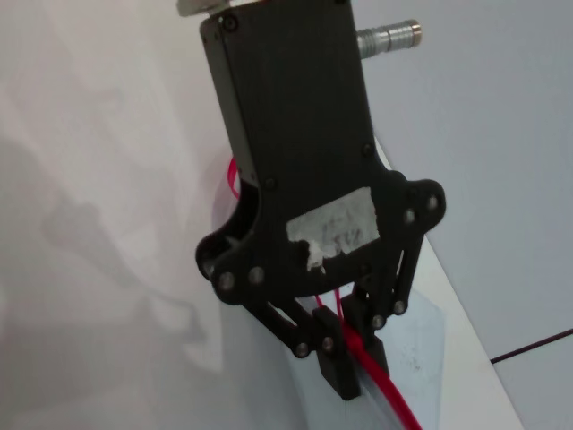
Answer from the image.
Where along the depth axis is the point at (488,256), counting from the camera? 466 millimetres
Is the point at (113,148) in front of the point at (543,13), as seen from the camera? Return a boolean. True
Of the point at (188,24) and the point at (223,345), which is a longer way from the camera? The point at (188,24)
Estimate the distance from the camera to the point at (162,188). 343 millimetres
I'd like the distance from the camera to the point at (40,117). 316 millimetres
